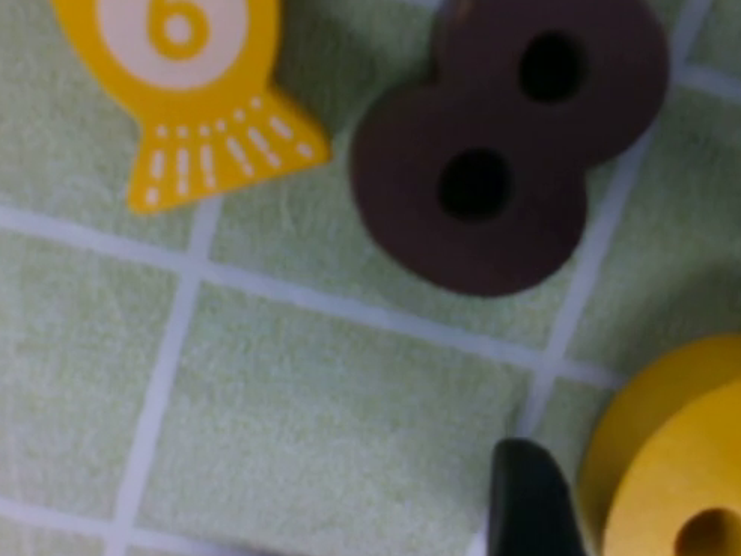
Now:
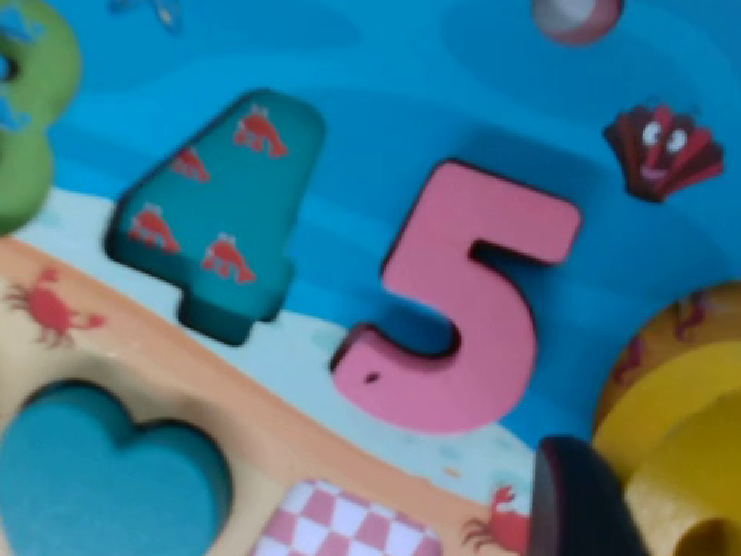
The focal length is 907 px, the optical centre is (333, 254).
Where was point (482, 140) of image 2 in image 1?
out of view
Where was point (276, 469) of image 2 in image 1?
out of view
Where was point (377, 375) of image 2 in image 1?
out of view
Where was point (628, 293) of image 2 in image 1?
out of view
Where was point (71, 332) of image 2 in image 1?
out of view
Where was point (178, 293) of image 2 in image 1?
out of view
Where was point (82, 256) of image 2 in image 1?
out of view
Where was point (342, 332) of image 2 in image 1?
out of view
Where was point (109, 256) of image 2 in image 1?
out of view
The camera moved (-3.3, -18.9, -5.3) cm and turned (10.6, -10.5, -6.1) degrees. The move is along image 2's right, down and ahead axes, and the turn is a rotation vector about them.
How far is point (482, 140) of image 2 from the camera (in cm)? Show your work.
Same point in image 1: out of view, so can't triangulate
Estimated depth ≈ 13.0 cm
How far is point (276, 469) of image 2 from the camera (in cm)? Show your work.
Same point in image 1: out of view, so can't triangulate
Estimated depth ≈ 14.0 cm
